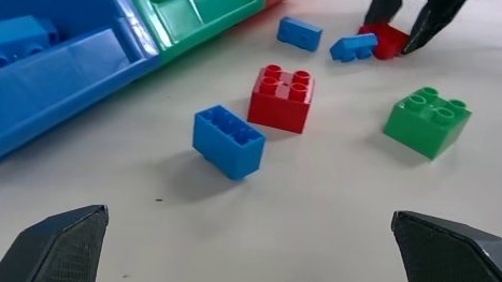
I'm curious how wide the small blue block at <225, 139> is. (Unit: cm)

2.3 centimeters

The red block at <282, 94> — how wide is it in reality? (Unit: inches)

1.2 inches

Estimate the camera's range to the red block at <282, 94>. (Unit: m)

0.219 meters

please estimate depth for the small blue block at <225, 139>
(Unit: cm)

18.2 centimeters

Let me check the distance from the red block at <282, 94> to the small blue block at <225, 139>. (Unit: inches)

2.2 inches

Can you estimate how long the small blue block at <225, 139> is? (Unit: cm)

3.6 centimeters

